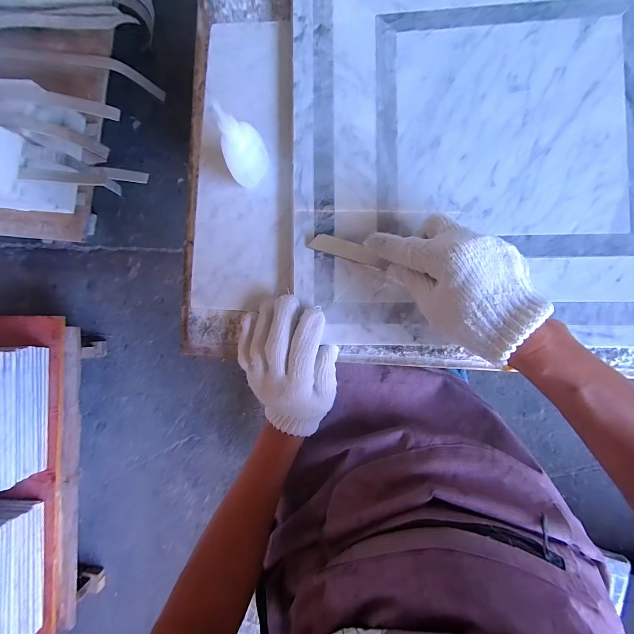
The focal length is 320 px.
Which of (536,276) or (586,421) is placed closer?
(586,421)

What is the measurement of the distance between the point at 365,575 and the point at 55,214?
4.149ft

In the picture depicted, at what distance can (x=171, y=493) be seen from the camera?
1.141m

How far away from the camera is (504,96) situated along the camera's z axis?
0.971 feet

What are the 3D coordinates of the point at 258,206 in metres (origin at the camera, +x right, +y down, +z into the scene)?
(-0.061, -0.113, 0.327)

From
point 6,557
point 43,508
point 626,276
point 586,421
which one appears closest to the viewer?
point 586,421

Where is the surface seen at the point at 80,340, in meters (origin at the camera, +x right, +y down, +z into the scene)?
(-0.819, 0.082, 1.100)

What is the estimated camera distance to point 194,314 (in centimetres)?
34.2

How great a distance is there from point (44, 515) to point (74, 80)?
1406 millimetres

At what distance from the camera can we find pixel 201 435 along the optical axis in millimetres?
1169

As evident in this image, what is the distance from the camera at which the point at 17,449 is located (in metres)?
0.974

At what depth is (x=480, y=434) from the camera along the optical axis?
0.444 m

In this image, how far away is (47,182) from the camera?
91.8 centimetres

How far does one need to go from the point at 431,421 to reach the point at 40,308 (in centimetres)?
150.1

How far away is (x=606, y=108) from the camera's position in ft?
0.940

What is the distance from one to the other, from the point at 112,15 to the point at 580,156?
141.1 cm

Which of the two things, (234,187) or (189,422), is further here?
(189,422)

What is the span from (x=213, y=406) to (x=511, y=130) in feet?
3.867

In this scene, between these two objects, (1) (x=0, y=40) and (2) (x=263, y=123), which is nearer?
(2) (x=263, y=123)

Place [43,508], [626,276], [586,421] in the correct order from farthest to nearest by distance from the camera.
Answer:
[43,508], [626,276], [586,421]

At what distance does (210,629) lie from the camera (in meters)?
0.261

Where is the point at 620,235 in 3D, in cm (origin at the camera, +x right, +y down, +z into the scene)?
(27.1, -7.2, 28.4)

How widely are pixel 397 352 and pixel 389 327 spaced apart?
3.6 cm
